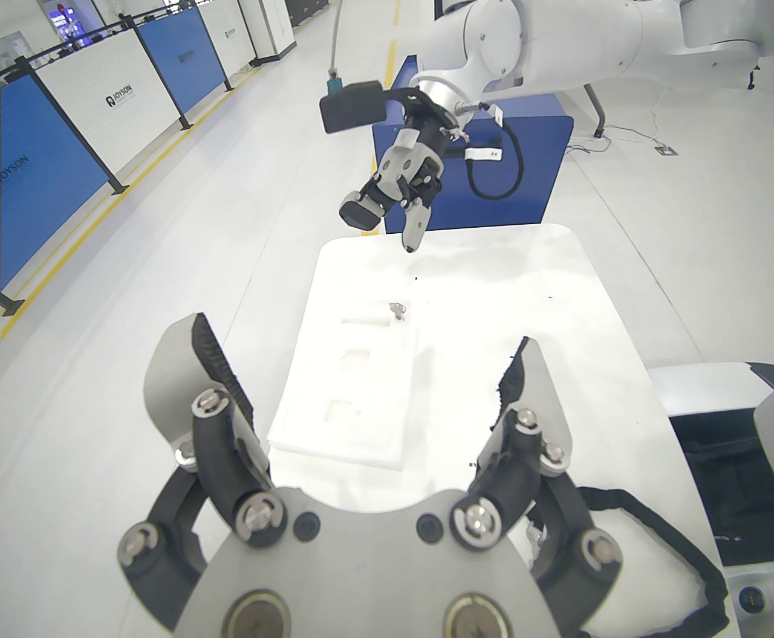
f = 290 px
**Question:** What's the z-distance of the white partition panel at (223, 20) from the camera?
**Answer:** The white partition panel at (223, 20) sits 386.2 centimeters from the camera.

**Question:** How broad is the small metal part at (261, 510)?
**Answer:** The small metal part at (261, 510) is roughly 1.0 centimeters across.

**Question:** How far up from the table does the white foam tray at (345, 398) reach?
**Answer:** As it sits, the white foam tray at (345, 398) is 3.9 centimeters tall.

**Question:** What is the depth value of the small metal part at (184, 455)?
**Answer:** The small metal part at (184, 455) lies at roughly 8.1 centimeters from the camera.

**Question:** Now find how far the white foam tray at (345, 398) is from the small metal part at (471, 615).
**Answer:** The distance of the small metal part at (471, 615) from the white foam tray at (345, 398) is about 41.5 centimeters.

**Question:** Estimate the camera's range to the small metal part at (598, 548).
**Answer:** In camera coordinates, the small metal part at (598, 548) has a depth of 6.0 centimeters.

